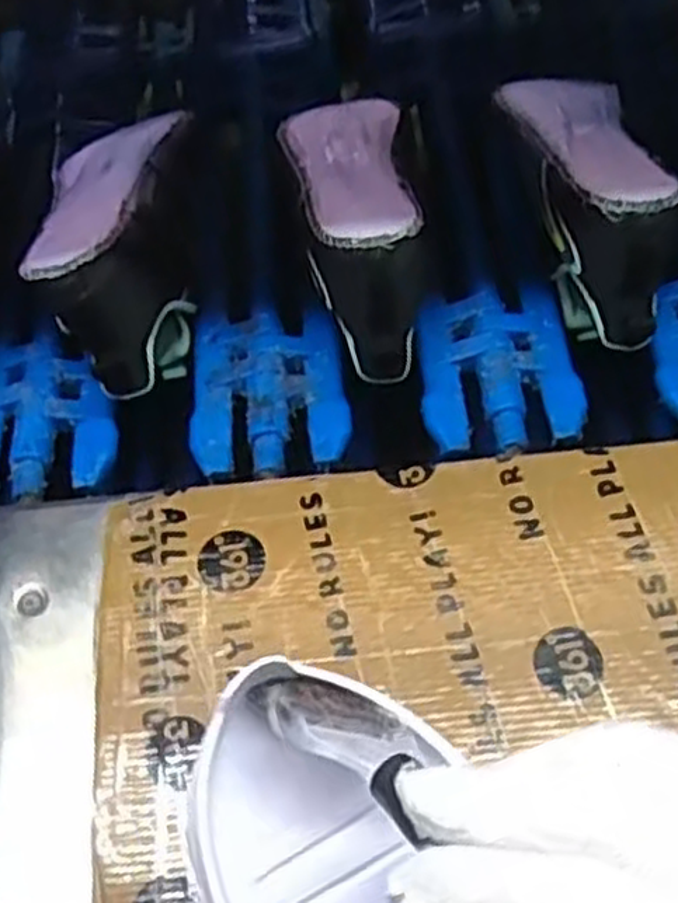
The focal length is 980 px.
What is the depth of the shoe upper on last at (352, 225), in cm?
59.8
